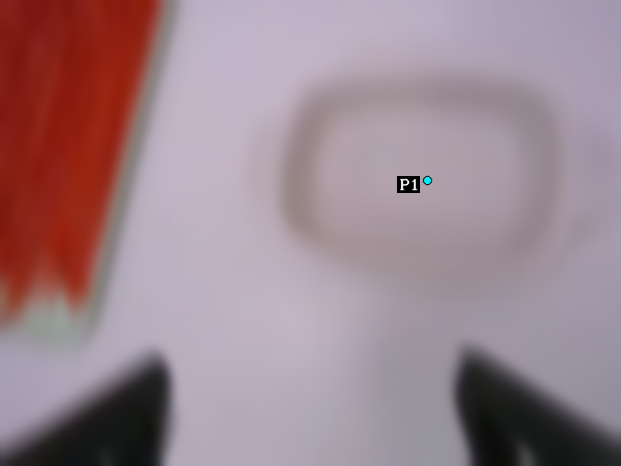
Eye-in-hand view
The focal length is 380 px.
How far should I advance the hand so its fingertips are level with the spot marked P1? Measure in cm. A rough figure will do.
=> 21
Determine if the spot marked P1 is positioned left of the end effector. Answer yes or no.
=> no
